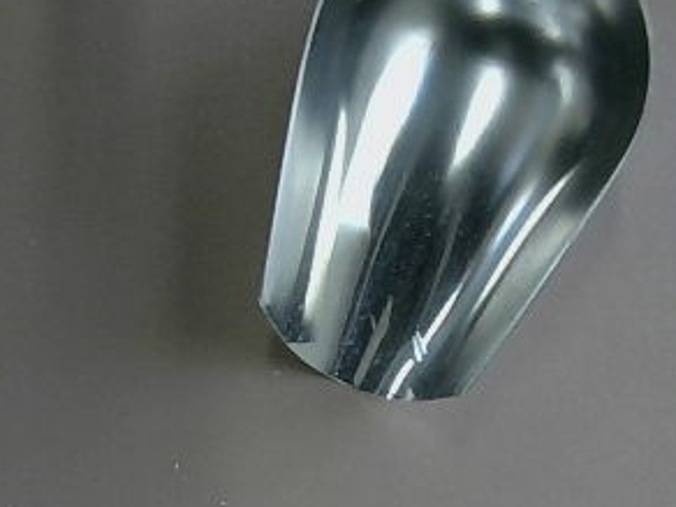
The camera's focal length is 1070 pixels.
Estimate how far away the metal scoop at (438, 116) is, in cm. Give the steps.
Physical span ≈ 9.4 cm
Opposite edges: (297, 88), (624, 153)
Span in the image = √((624 - 297)² + (153 - 88)²) = 333 px
Distance = focal length × physical span / span in the image = 1070 × 9.4 / 333 = 30.2 cm
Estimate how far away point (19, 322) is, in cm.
33.4
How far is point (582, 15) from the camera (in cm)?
30.3
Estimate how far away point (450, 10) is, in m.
0.306
